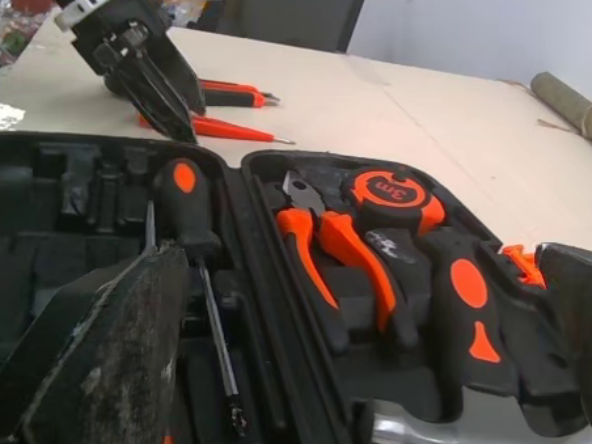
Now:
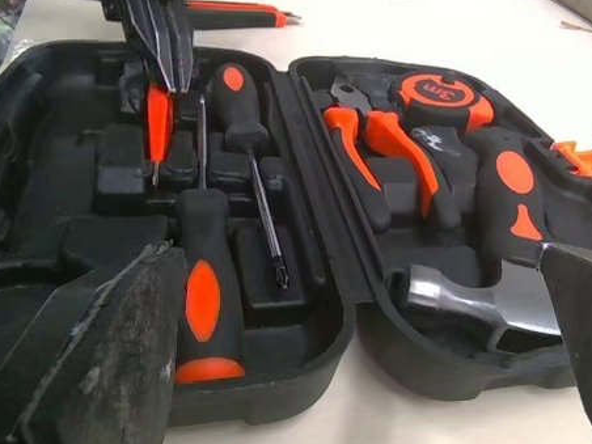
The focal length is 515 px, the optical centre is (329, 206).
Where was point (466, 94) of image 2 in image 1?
[418, 194]
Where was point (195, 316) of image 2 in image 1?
hidden
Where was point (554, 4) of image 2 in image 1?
[535, 101]
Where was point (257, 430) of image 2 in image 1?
out of view
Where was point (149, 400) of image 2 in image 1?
on the gripper
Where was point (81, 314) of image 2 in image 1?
on the gripper
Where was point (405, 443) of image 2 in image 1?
out of view
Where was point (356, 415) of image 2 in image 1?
out of view
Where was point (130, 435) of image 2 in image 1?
on the gripper
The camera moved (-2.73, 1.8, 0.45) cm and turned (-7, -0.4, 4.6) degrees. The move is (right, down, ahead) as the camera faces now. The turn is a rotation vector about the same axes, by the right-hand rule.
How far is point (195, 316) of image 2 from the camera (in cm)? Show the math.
Same point in image 1: hidden, so can't triangulate
Estimated depth ≈ 15.7 cm
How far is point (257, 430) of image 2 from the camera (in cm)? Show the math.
Same point in image 1: out of view, so can't triangulate
Estimated depth ≈ 15.3 cm
